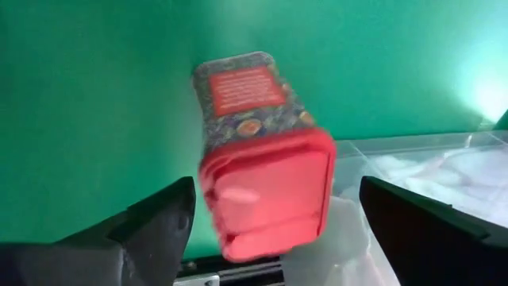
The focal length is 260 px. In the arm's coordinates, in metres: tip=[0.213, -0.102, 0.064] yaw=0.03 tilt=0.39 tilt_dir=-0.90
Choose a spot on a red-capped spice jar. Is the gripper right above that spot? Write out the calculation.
Red-capped spice jar: at (259, 152)
Going straight down, the gripper lands at: (248, 109)
Offset right in the image ≈ -0.013 m (as if seen from straight overhead; perspective puts the point's pixel right of the landing spot)
Offset up in the image ≈ 0.033 m (as if seen from straight overhead; perspective puts the point's pixel below the landing spot)
Image right, in the arm's axes = (cos(yaw), sin(yaw)) = (cos(0.03), sin(0.03)) = (1.000, 0.030)
Image up, in the arm's axes = (-sin(yaw), cos(yaw)) = (-0.030, 1.000)
Move = offset right · image right + offset up · image up = -0.013 · (1.000, 0.030) + 0.033 · (-0.030, 1.000) = (-0.014, 0.033) m
Target = tip + move = (0.213, -0.102) + (-0.014, 0.033) = (0.199, -0.069) m
Distance to move = √((-0.014)² + 0.033²) = 0.036 m
Lined up (within 0.02 m)? 0.036 ≥ 0.02, so no
